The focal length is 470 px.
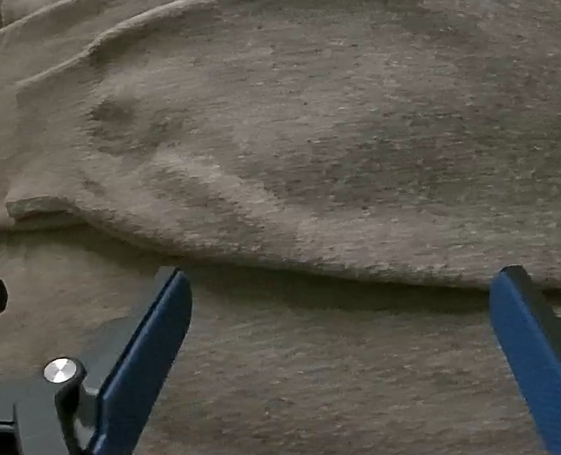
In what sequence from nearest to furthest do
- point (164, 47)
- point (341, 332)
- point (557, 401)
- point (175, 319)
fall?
point (557, 401)
point (175, 319)
point (341, 332)
point (164, 47)

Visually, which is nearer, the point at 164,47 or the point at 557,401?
the point at 557,401

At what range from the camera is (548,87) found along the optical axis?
135mm

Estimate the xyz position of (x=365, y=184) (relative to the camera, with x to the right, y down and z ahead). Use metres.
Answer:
(0.028, -0.014, 0.158)

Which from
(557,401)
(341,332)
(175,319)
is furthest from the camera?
(341,332)

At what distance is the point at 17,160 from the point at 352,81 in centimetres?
19.6

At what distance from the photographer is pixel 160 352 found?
0.318 ft

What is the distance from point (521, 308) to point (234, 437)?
0.123 m

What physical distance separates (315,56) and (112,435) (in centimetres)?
14.7

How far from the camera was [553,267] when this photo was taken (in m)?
0.129

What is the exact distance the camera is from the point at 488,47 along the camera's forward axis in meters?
0.144

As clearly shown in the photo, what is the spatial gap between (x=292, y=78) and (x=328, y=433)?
130mm

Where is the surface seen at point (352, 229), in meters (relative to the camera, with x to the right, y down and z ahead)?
(0.024, 0.001, 0.158)

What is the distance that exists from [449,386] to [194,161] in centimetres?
12.6

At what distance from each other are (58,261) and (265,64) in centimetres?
14.5

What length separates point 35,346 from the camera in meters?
0.227

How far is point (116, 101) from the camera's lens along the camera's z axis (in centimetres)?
21.1

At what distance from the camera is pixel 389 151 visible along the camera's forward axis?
15.6 cm

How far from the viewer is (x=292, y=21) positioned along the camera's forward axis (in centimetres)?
17.7

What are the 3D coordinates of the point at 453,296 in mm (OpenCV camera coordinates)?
(54, 23, 144)

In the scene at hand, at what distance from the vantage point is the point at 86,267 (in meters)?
0.217

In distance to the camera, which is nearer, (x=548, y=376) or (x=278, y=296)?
(x=548, y=376)

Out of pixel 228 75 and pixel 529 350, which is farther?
pixel 228 75
